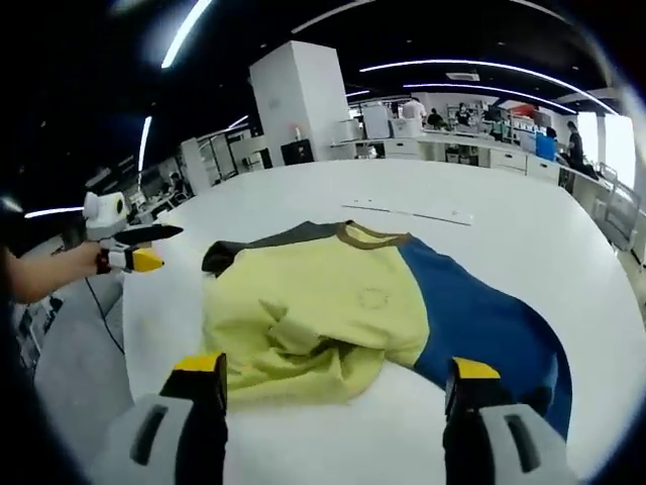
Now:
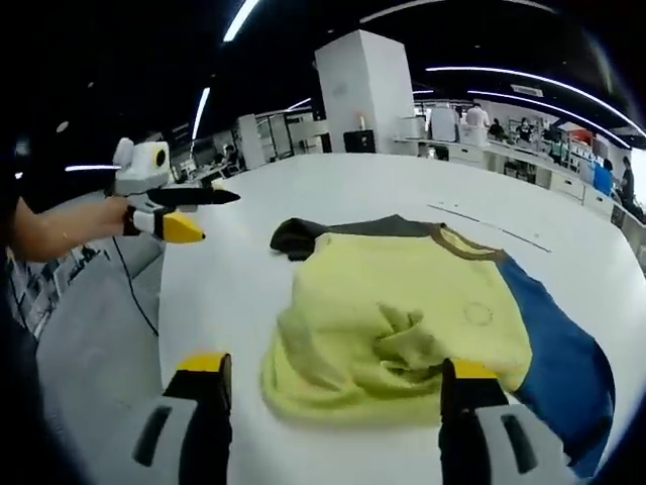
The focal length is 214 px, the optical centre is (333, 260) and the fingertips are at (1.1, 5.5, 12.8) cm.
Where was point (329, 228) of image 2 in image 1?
[248, 245]
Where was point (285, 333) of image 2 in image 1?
[207, 338]
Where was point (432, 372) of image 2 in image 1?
[313, 353]
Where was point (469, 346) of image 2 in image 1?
[359, 328]
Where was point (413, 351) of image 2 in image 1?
[288, 336]
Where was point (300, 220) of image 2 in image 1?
[223, 242]
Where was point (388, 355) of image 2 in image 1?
[275, 343]
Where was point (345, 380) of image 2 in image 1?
[245, 366]
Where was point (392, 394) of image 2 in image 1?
[284, 375]
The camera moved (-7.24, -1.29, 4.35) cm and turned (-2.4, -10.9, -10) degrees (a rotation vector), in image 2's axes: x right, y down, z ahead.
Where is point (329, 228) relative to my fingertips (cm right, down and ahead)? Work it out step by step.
Same point in image 1: (248, 245)
Lens distortion: too large to triangulate
Depth by eye ≈ 37.3 cm
Right of the camera = (x − centre x) × depth / focal length = (329 − 333) × 37.3 / 214 = -0.7 cm
Down from the camera = (y − centre y) × depth / focal length = (228 − 260) × 37.3 / 214 = -5.6 cm
From the fingertips = (right, down, depth) − fingertips = (-0.7, -5.6, 37.3) − (1.1, 5.5, 12.8) = (-1.8, -11.1, 24.5) cm
Between the fingers? no
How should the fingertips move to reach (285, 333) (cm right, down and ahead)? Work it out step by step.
Same point in image 1: (207, 338)
Lens distortion: too large to triangulate
Depth by eye ≈ 18.4 cm
Right of the camera ≈ -4.4 cm
Down from the camera ≈ 6.7 cm
From the fingertips = (right, down, depth) − fingertips = (-4.4, 6.7, 18.4) − (1.1, 5.5, 12.8) = (-5.5, 1.2, 5.6) cm
Between the fingers? no
